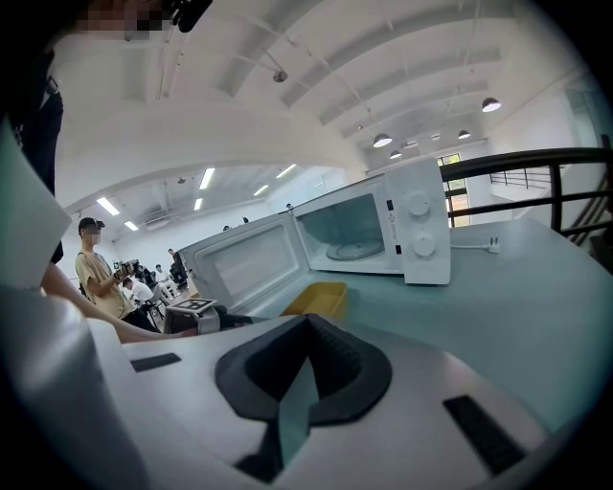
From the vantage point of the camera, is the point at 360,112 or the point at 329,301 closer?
the point at 329,301

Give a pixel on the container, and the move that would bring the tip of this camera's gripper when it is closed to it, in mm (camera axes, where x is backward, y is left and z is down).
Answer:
(318, 299), offset (-238, -30, 86)

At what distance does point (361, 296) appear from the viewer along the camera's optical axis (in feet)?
1.071

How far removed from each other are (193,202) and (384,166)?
294.35 inches

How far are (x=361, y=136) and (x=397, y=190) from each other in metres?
6.139

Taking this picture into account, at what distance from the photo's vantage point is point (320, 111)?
3333mm

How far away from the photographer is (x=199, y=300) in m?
0.201

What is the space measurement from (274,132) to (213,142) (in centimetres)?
140.0

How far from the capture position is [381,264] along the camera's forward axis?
1.133 feet

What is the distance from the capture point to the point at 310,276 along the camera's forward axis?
51.9 centimetres

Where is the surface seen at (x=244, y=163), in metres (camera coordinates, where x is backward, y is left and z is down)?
(-2.249, 1.140, -1.425)

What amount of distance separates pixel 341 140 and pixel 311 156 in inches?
84.79

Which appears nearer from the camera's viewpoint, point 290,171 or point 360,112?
point 360,112

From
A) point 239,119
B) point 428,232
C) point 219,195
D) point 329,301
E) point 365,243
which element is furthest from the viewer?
point 219,195

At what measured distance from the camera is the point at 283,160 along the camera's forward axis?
2.779 metres

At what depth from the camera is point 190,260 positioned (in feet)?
0.986

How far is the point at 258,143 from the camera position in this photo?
2.344 metres

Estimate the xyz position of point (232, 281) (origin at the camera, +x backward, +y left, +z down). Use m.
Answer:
(-0.375, 0.217, 0.110)
